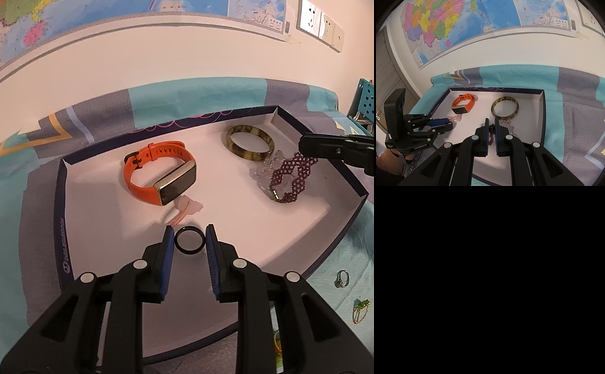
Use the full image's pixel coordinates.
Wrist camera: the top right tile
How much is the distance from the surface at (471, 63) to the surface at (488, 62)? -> roughly 74 mm
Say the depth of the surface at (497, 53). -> roughly 242 mm
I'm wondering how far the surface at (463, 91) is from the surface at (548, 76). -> roughly 259 mm
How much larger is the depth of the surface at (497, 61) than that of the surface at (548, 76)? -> roughly 65 mm
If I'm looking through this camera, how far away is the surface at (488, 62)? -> roughly 278 mm
